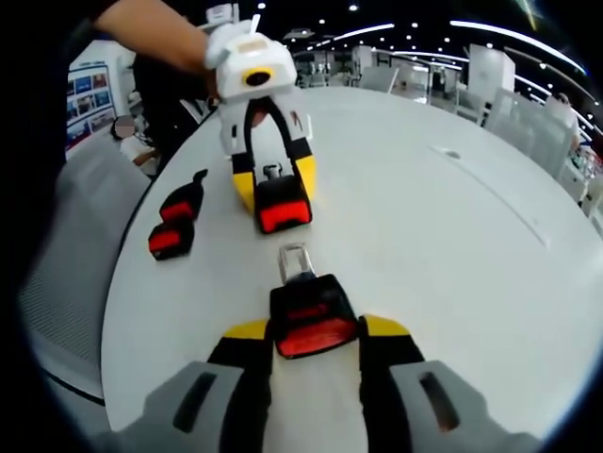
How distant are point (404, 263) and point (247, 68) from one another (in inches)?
8.38

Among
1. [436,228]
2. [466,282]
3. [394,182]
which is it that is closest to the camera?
[466,282]

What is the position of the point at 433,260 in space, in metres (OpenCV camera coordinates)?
(0.112, 0.026, 0.151)

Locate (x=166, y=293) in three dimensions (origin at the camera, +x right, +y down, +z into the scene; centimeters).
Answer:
(-13.7, 5.9, 14.9)

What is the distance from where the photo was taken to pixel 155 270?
0.169 metres

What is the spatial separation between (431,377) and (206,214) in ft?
0.847

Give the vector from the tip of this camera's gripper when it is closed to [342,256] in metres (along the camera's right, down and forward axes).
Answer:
(0.025, -0.041, 0.040)

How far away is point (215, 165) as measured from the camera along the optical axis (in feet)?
1.090

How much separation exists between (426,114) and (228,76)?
746 millimetres

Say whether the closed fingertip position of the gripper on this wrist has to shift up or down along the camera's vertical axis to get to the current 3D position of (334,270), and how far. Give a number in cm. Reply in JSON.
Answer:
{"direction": "up", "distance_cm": 3.0}

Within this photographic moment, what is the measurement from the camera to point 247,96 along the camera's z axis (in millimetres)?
155

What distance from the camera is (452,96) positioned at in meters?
3.453

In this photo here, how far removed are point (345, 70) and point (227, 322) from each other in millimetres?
6608

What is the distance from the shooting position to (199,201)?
0.232 meters

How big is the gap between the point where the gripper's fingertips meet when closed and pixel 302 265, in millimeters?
48

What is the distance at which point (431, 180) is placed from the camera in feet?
0.780

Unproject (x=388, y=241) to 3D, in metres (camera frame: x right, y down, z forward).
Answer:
(0.073, 0.009, 0.172)

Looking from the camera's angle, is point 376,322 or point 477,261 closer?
point 376,322

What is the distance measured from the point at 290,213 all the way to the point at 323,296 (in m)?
0.087

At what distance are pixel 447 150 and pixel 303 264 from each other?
38.8 centimetres

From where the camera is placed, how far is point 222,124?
0.174 metres

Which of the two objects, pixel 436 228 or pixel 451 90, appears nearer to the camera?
pixel 436 228

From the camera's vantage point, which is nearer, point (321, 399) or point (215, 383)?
point (215, 383)

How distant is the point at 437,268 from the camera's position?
14.4 centimetres

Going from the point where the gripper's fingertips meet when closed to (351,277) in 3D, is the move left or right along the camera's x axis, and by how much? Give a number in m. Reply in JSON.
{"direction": "right", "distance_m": 0.030}

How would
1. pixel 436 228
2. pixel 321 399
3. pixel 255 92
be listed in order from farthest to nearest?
1. pixel 436 228
2. pixel 255 92
3. pixel 321 399

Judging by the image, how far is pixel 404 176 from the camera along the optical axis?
24.8cm
